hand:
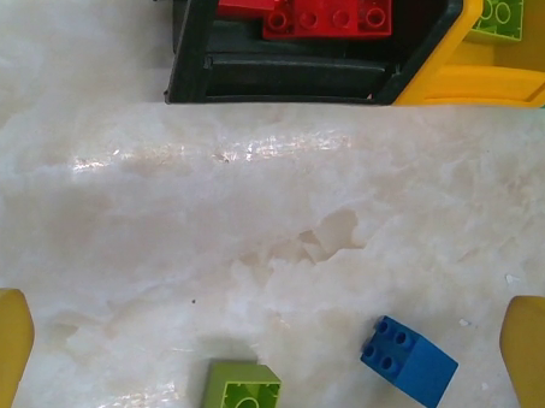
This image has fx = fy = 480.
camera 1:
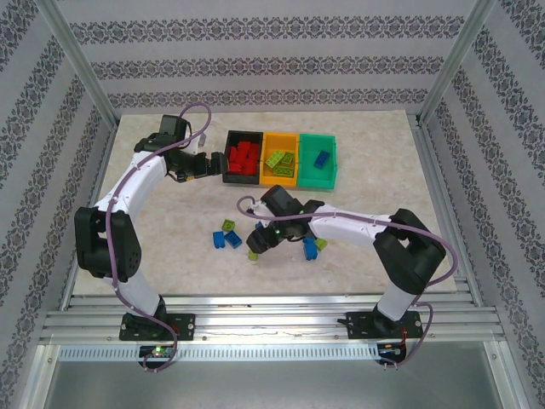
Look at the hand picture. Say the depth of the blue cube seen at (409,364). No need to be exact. 26 centimetres.
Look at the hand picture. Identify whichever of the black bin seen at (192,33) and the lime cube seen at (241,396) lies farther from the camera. The lime cube.
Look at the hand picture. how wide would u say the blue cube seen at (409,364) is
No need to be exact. 3 centimetres.
